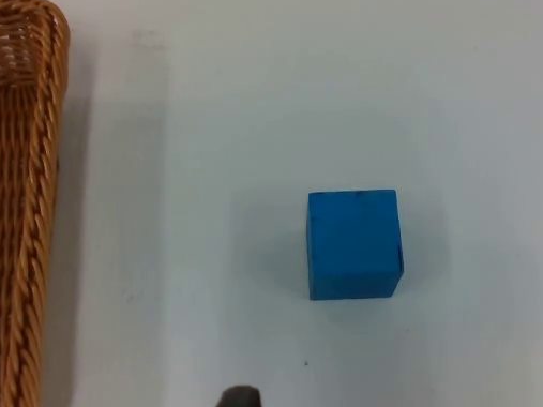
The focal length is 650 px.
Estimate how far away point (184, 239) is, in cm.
41.0
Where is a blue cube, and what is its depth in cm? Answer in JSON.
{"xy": [353, 243], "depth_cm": 35.2}
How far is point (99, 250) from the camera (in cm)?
40.8
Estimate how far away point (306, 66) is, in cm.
46.1
